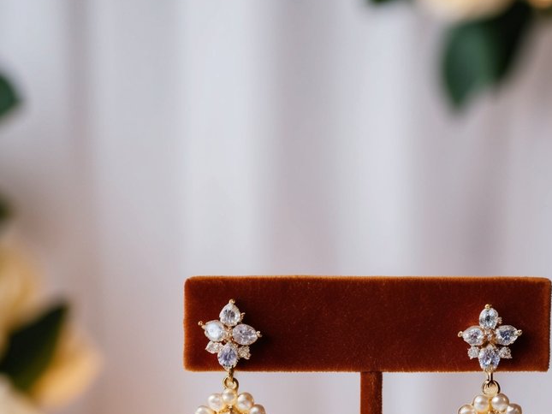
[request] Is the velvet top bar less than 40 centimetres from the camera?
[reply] Yes
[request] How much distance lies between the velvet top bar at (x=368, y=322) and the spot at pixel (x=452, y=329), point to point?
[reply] Straight line: 1.5 centimetres.
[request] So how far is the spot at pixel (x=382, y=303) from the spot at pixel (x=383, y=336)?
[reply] Best guess: 0.6 centimetres.
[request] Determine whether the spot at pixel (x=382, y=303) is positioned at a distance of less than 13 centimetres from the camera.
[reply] No
